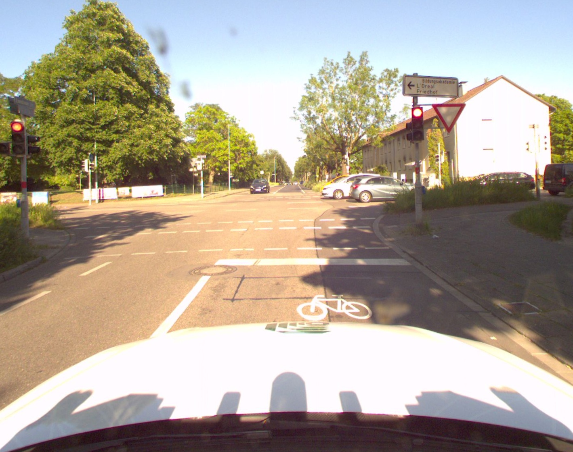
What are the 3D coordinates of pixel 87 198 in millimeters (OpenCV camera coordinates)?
(-15563, -2224, 30706)

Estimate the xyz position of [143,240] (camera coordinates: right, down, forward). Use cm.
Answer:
(-364, 34, 1017)

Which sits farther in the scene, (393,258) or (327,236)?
(327,236)

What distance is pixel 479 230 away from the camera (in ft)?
29.9

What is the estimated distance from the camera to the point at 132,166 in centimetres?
3155

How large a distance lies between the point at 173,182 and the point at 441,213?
32532 mm

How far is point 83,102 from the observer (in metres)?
29.5

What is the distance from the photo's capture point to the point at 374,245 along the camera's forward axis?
851 cm

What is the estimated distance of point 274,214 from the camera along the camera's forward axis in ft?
50.5

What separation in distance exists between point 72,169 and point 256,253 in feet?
115

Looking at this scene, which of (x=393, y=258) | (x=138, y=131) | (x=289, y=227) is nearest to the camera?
(x=393, y=258)

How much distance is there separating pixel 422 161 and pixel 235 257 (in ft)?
132

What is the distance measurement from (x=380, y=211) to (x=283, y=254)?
7595 millimetres

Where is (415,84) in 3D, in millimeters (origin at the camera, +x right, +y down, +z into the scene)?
(3188, -3463, 9279)

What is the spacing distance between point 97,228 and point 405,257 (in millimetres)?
10502

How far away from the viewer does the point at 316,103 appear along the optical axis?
3545 centimetres

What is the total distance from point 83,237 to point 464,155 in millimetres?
33688

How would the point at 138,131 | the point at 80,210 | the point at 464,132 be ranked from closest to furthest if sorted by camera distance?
1. the point at 80,210
2. the point at 138,131
3. the point at 464,132

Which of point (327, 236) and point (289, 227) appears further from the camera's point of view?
point (289, 227)

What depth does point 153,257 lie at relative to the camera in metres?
7.83

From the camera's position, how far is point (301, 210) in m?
17.0

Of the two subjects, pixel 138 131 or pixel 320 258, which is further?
pixel 138 131

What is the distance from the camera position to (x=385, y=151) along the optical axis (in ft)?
190
